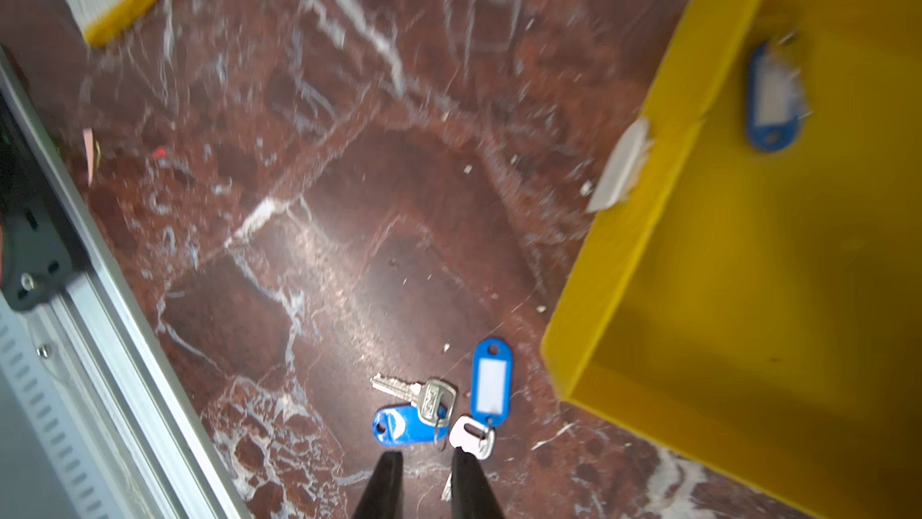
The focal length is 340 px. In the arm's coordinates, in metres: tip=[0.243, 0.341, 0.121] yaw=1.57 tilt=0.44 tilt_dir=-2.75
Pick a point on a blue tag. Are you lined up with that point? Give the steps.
Blue tag: pixel (492, 356)
Where the gripper would land: (460, 351)
Error right in the picture ≈ 0.019 m
Error up in the picture ≈ -0.002 m
Picture right, in the arm's axes = (cos(yaw), sin(yaw)) = (cos(1.57), sin(1.57)) = (0.001, 1.000)
Picture up, in the arm's axes = (-sin(yaw), cos(yaw)) = (-1.000, 0.001)
Move = error right · picture right + error up · picture up = 0.019 · (0.001, 1.000) + (-0.002) · (-1.000, 0.001) = (0.002, 0.019) m
New position = tip + move = (0.243, 0.341) + (0.002, 0.019) = (0.245, 0.360) m
Distance to move = √(0.002² + 0.019²) = 0.019 m
Lined up (within 0.02 m)? 0.019 < 0.02, so yes
